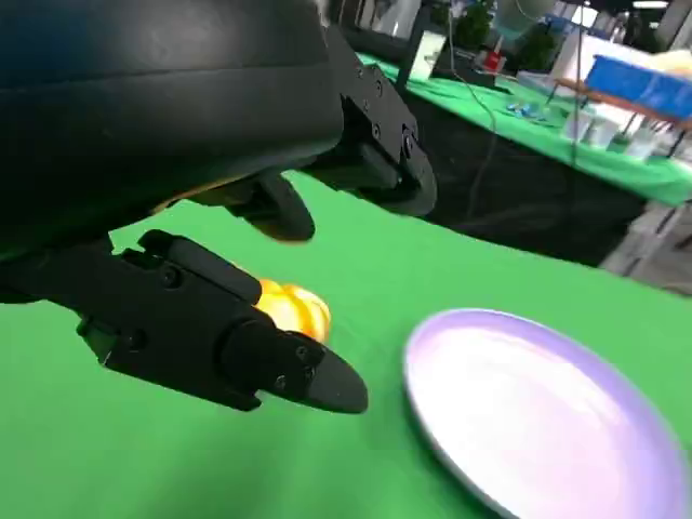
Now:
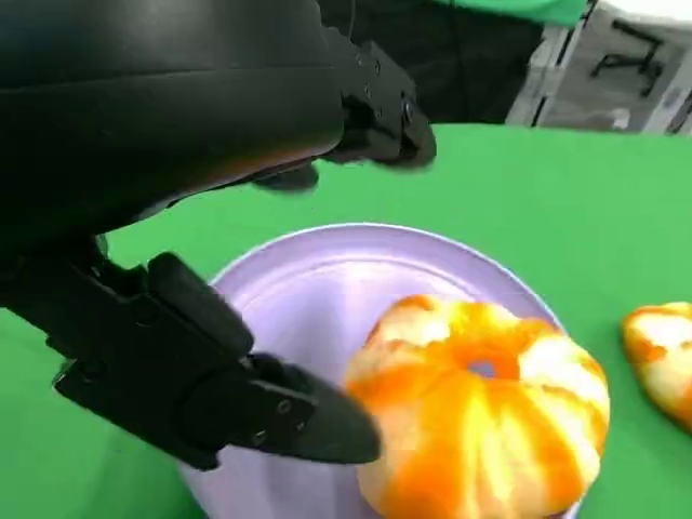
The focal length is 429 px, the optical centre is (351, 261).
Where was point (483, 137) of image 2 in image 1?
[595, 280]
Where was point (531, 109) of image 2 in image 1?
[623, 265]
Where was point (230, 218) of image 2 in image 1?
[412, 288]
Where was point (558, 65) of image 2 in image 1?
[657, 234]
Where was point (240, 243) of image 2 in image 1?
[421, 307]
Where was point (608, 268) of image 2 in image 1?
out of view
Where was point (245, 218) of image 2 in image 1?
[422, 291]
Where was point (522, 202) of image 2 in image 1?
[627, 338]
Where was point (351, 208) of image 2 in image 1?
[497, 305]
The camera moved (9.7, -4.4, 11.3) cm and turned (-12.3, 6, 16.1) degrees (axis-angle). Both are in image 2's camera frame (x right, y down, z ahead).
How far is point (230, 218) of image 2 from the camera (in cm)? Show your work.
Same point in image 1: (412, 288)
Lens distortion: small
Corrected for the turn = (412, 288) rotated by (12.3, -6, -16.1) degrees = (360, 185)
Parallax in x = 360 − 230 = 130 px
Pixels from centre = 360 − 351 = 9 px
Depth = (focal length × move right − pixels from centre × move ahead) / parallax = (429 × 9.7 − 9 × 11.3) / 130 = (4161.3 − 101.7) / 130 = 4059.6 / 130 = 31.2 cm
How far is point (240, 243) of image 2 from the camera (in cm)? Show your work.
Same point in image 1: (421, 307)
Lens distortion: small
Corrected for the turn = (421, 307) rotated by (12.3, -6, -16.1) degrees = (373, 201)
Parallax in x = 373 − 240 = 133 px
Pixels from centre = 373 − 351 = 22 px
Depth = (focal length × move right − pixels from centre × move ahead) / parallax = (429 × 9.7 − 22 × 11.3) / 133 = (4161.3 − 248.6) / 133 = 3912.7 / 133 = 29.4 cm
